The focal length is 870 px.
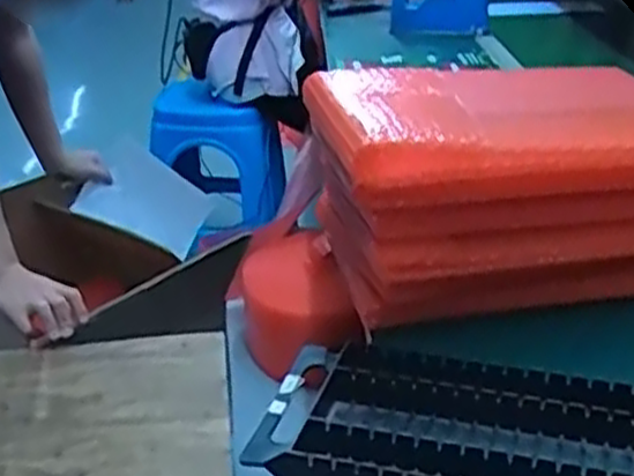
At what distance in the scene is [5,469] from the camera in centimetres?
103.7

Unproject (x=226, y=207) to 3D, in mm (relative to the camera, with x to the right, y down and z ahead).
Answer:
(-250, -85, 2418)

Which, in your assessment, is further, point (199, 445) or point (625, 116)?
point (199, 445)

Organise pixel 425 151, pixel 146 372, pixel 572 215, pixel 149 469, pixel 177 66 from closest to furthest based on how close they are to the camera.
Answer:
pixel 425 151 → pixel 572 215 → pixel 149 469 → pixel 146 372 → pixel 177 66

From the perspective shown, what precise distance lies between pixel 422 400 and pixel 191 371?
58.2 centimetres

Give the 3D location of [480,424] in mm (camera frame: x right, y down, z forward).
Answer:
(117, 133, 611)

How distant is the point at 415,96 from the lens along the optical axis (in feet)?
2.437

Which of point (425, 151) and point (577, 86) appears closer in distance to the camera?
point (425, 151)

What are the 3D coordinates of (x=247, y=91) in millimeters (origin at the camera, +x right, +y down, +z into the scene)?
(-177, -374, 2224)

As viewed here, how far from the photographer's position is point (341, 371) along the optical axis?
2.102 ft

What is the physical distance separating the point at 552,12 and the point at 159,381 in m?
1.489

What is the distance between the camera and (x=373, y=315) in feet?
2.409

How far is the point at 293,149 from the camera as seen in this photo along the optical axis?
8.029ft

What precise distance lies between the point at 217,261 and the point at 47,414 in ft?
1.445

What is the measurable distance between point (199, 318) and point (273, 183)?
3.538 ft

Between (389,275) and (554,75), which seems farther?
(554,75)

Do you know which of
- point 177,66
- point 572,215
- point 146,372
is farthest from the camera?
point 177,66

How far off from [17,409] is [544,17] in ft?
5.326

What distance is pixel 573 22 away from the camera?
2.239 m

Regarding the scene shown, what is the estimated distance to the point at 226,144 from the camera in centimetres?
236.3

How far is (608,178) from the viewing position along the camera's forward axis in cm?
70.0

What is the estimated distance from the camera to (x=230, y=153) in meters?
2.384

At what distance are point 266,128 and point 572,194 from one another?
166.5cm
